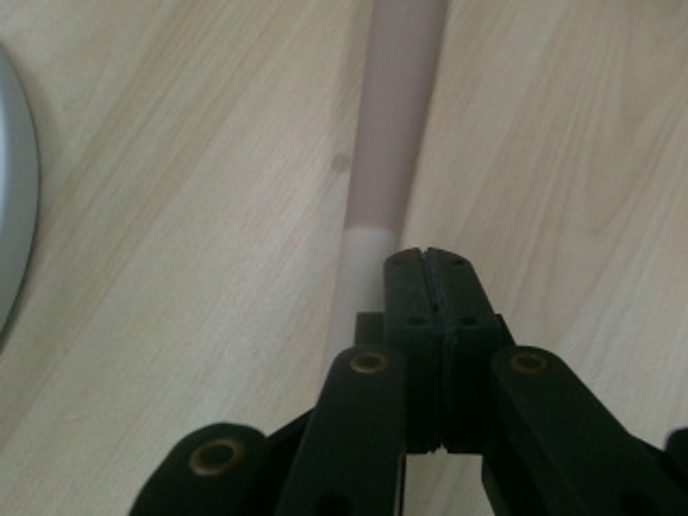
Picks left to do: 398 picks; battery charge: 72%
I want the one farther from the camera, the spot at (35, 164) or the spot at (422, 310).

spot at (35, 164)

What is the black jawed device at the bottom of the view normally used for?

Gripping and picking up objects

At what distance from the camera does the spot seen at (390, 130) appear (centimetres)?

14.5

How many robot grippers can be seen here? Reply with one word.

One

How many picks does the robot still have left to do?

There are 398 picks left to do.

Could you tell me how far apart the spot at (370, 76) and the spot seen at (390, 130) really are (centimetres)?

2.0

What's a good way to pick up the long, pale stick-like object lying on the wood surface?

Open the jaws, line them up on either side of its narrow width, and close them gently.

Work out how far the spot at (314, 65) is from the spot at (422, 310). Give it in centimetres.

10.2

